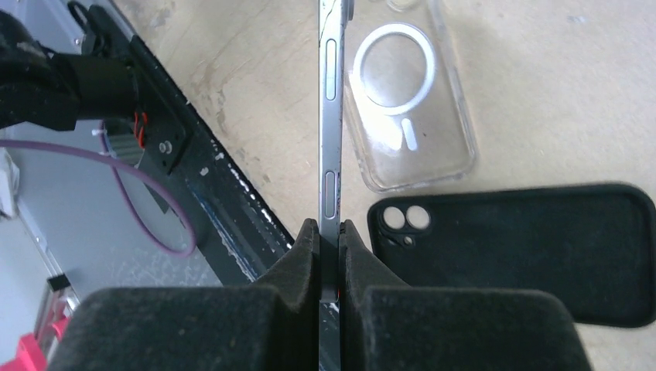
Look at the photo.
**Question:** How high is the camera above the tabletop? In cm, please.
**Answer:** 21.2 cm

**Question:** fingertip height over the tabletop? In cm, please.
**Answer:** 9.2 cm

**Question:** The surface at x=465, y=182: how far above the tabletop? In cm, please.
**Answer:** 0.0 cm

